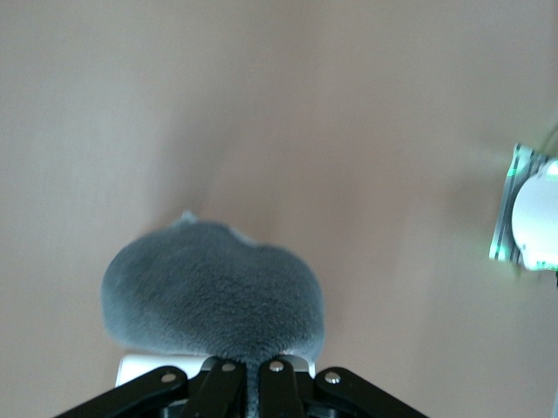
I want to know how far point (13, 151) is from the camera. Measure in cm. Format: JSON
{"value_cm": 31.9}
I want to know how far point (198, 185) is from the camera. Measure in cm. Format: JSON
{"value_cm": 38.2}
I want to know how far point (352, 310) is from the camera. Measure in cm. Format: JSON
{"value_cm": 46.7}
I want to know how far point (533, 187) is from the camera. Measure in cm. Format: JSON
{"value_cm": 54.8}
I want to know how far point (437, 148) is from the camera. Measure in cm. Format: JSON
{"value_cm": 50.0}
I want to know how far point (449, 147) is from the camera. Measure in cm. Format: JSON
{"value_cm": 50.8}
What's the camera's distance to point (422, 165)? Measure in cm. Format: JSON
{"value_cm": 49.2}
